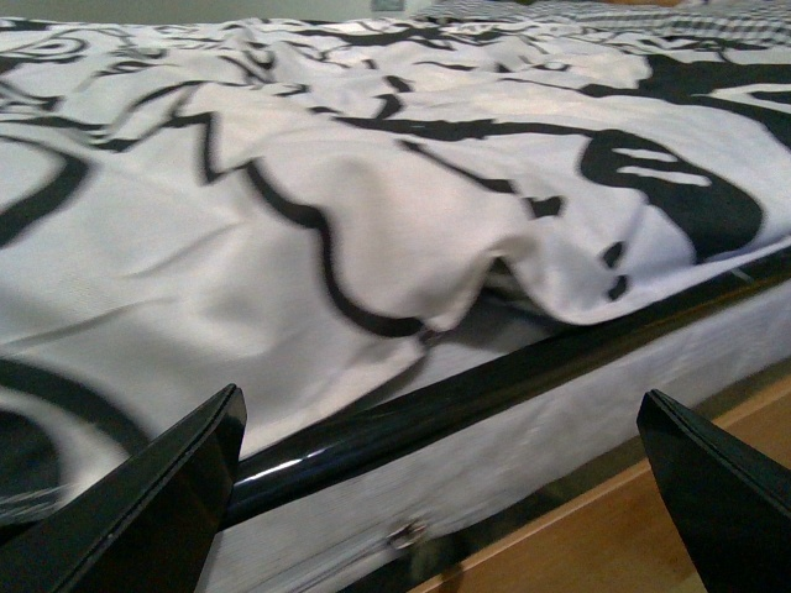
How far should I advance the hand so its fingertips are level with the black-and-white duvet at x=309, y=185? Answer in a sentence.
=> The forward distance from the fingertips along the tool axis to the black-and-white duvet at x=309, y=185 is 69 millimetres.
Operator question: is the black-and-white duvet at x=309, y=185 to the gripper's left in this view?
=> Yep
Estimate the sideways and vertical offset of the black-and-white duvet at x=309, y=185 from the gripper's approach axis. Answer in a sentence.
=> The alignment correction needed for the black-and-white duvet at x=309, y=185 in the gripper frame is 34 millimetres left and 26 millimetres up.
